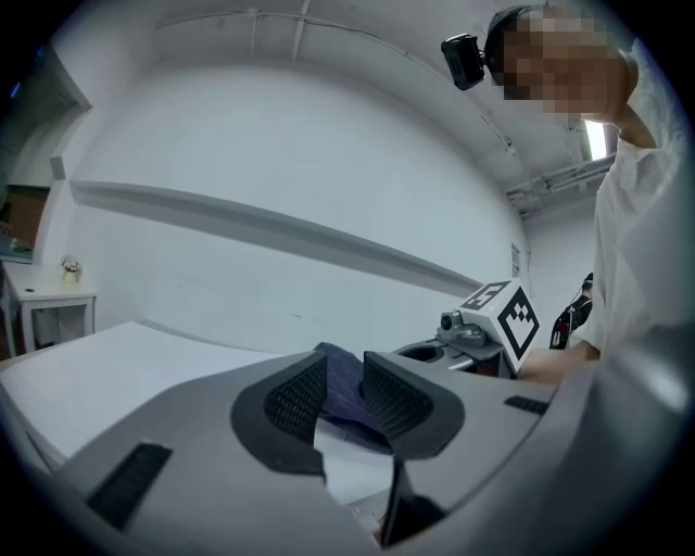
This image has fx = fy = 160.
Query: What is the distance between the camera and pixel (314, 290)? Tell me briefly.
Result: Estimated at 94.5 centimetres.
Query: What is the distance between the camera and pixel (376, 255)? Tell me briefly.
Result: Estimated at 108.2 centimetres.
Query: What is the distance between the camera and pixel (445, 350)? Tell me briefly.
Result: Estimated at 15.4 centimetres.
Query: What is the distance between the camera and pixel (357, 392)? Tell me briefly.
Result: Estimated at 12.8 centimetres.
